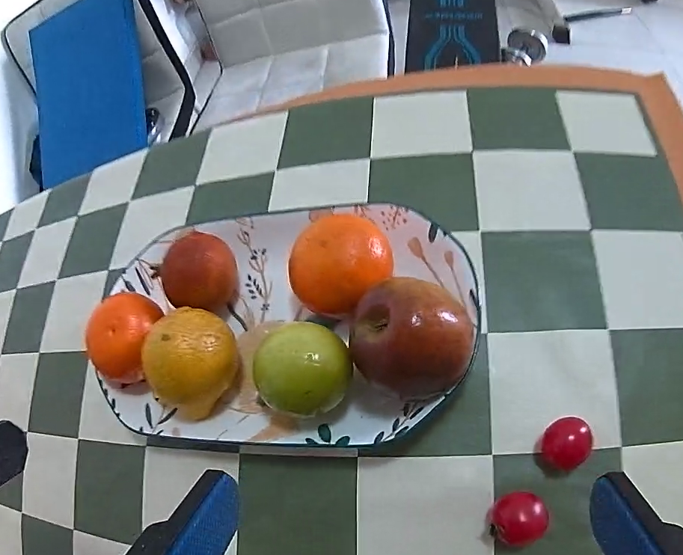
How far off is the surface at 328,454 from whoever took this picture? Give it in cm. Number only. 26.8
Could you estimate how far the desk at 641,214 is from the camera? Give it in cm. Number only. 28.6
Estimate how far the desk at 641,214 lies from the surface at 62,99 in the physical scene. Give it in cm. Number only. 110.7
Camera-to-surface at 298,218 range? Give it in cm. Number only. 32.2
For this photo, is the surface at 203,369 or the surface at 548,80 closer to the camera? surface at 203,369
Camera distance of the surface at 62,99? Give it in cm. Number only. 86.5
